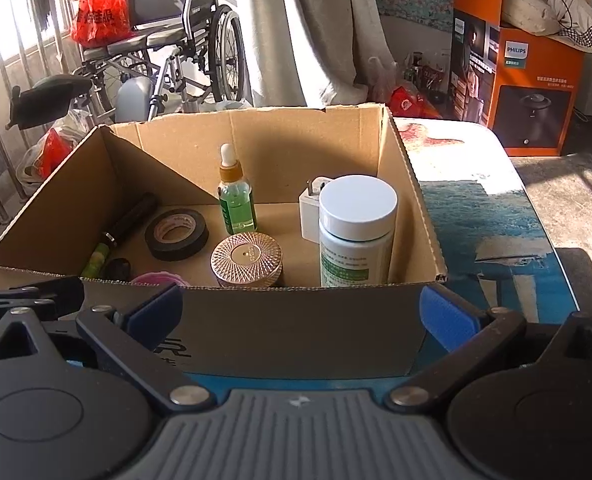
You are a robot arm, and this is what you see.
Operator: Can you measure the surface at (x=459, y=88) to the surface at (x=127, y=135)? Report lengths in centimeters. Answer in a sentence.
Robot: The segment joining the surface at (x=459, y=88) and the surface at (x=127, y=135) has a length of 155.0 cm.
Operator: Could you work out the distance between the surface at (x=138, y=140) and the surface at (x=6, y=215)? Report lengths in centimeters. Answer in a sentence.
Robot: The Euclidean distance from the surface at (x=138, y=140) to the surface at (x=6, y=215) measures 144.7 cm.
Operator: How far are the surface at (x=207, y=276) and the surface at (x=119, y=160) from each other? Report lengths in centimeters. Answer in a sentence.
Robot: The estimated distance from the surface at (x=119, y=160) to the surface at (x=207, y=276) is 18.2 cm.
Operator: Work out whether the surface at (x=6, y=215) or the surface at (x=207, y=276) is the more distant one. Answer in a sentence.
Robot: Depth comparison of the surface at (x=6, y=215) and the surface at (x=207, y=276): the farther is the surface at (x=6, y=215).
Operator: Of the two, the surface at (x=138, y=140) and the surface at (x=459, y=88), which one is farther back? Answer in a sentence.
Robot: Seen from the camera, of the surface at (x=138, y=140) and the surface at (x=459, y=88) the further one is the surface at (x=459, y=88).
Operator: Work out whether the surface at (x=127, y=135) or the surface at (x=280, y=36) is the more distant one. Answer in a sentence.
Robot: Of the surface at (x=127, y=135) and the surface at (x=280, y=36), the more distant from the viewpoint is the surface at (x=280, y=36).
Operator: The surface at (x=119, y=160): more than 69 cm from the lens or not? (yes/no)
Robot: no
